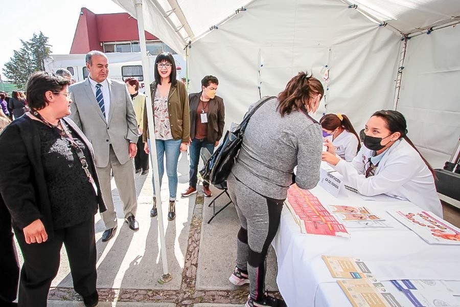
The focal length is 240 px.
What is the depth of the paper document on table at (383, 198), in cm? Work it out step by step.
Edges: (362, 198), (405, 199)
Physical size ≈ 31.0 cm
Apparent size = √((405 − 362)² + (199 − 198)²) = 43 px
Distance = focal length × physical size / apparent size = 240 × 31.0 / 43 = 173.0 cm
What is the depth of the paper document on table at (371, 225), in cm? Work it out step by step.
Edges: (344, 225), (390, 224)
Physical size ≈ 25.9 cm
Apparent size = √((390 − 344)² + (225 − 224)²) = 46 px
Distance = focal length × physical size / apparent size = 240 × 25.9 / 46 = 135.1 cm
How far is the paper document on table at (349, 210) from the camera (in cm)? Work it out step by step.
Edges: (329, 208), (368, 210)
Physical size ≈ 25.1 cm
Apparent size = √((368 − 329)² + (210 − 208)²) = 39 px
Distance = focal length × physical size / apparent size = 240 × 25.1 / 39 = 154.5 cm
